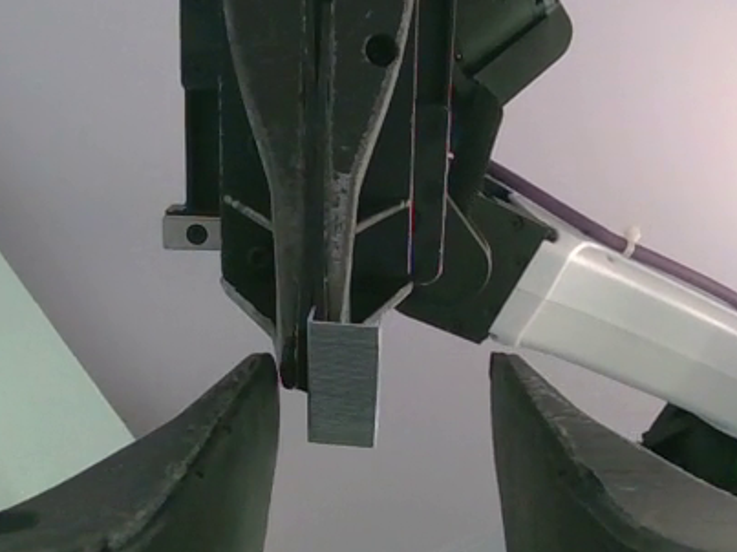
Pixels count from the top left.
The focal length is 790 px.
**Question:** Which has more distance from the camera: the point at <119, 26> or the point at <447, 315>?
**Answer:** The point at <119, 26>

**Question:** Length of the straight line joining the point at <205, 384> and the point at <447, 315>?
**Answer:** About 461 mm

**Question:** Next, the distance between the point at <119, 26> and the point at <555, 121>.
**Answer:** About 377 mm

**Question:** What depth does the camera see the point at <205, 384> at?
**Answer:** About 727 mm

**Question:** Depth to the point at <183, 428>, please.
**Answer:** About 104 mm

